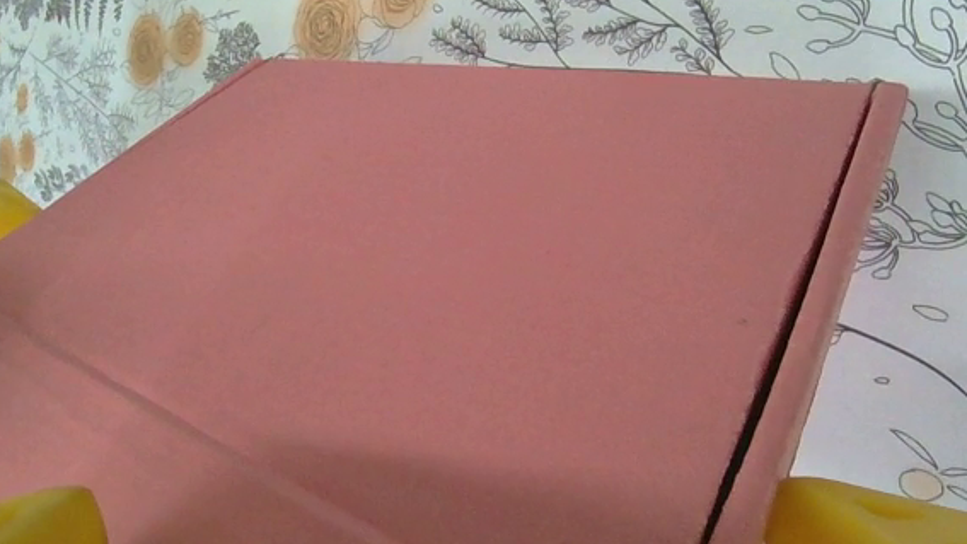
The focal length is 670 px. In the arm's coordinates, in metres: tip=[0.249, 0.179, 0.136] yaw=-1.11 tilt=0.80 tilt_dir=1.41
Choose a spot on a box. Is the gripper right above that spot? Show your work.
Box: pixel (440, 280)
Going straight down, the gripper lands at: (434, 514)
Gap right in the picture ~ -0.014 m
Gap up in the picture ~ 0.033 m
Picture right, in the arm's axes = (cos(yaw), sin(yaw)) = (cos(-1.11), sin(-1.11)) = (0.445, -0.896)
Picture up, in the arm's axes = (-sin(yaw), cos(yaw)) = (0.896, 0.445)
Move = gap right * picture right + gap up * picture up = -0.014 * (0.445, -0.896) + 0.033 * (0.896, 0.445) = (0.023, 0.027) m
New position = tip + move = (0.249, 0.179) + (0.023, 0.027) = (0.272, 0.206) m
Length of the move = sqrt(0.023**2 + 0.027**2) = 0.035 m
Lined up (within 0.02 m)? 0.035 >= 0.02, so no
